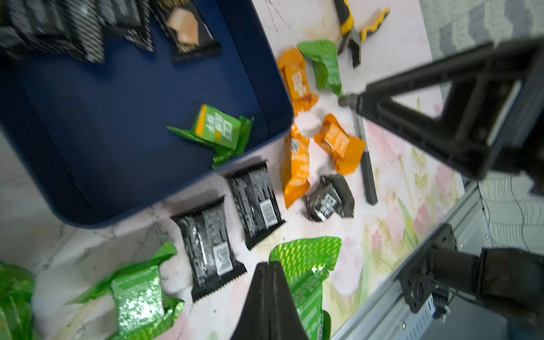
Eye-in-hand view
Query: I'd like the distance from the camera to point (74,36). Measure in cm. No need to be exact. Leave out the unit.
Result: 14
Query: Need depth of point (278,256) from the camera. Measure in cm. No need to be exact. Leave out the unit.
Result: 11
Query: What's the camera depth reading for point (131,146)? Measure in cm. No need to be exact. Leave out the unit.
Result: 17
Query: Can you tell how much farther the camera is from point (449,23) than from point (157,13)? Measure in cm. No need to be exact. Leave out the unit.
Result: 30
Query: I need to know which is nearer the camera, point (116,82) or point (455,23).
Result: point (116,82)
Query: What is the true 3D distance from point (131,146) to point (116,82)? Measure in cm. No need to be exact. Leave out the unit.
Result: 6
